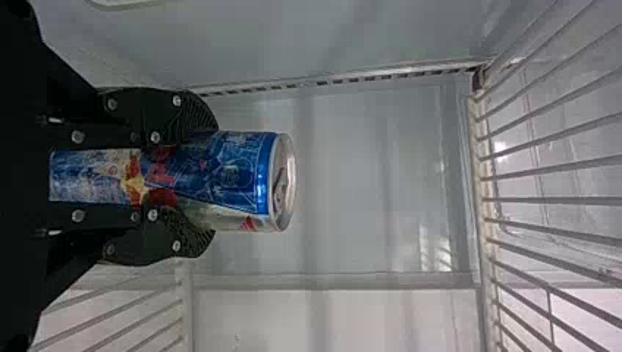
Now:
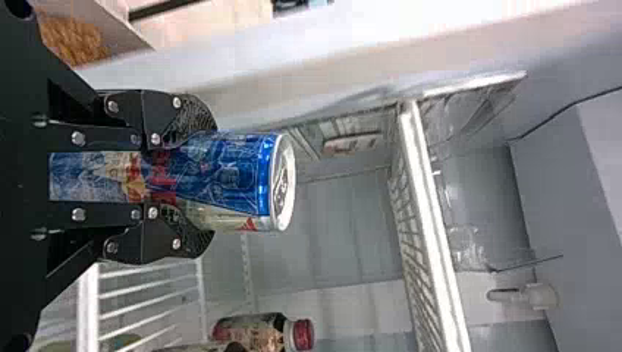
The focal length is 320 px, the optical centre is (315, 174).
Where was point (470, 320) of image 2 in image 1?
out of view
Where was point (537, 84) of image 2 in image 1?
out of view
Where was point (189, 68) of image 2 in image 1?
out of view
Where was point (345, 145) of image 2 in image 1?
out of view
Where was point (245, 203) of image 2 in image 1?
moved
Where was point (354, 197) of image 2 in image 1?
[394, 126]
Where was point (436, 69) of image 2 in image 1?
out of view
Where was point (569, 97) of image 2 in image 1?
out of view
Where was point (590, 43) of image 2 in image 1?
out of view
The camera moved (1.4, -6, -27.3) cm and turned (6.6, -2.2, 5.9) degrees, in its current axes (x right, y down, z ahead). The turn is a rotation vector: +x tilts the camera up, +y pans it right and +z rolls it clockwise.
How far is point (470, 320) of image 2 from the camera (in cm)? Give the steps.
In image 1: out of view, so can't triangulate
Depth: about 49.9 cm
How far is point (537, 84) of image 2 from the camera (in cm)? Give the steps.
In image 1: out of view, so can't triangulate
Depth: about 28.6 cm
